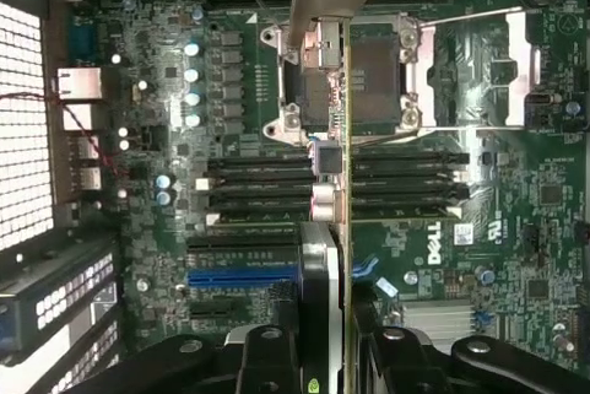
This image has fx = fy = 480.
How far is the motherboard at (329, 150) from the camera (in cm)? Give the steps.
Actual size ≈ 30.1 cm
Edges: (77, 157), (583, 144)
Apparent size = √((583 − 77)² + (157 − 144)²) = 506 px
Distance from the camera = focal length × actual size ÷ apparent size = 480 × 30.1 ÷ 506 = 28.6 cm
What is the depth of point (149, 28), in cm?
28.7
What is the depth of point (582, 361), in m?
0.297
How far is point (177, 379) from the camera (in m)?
0.091
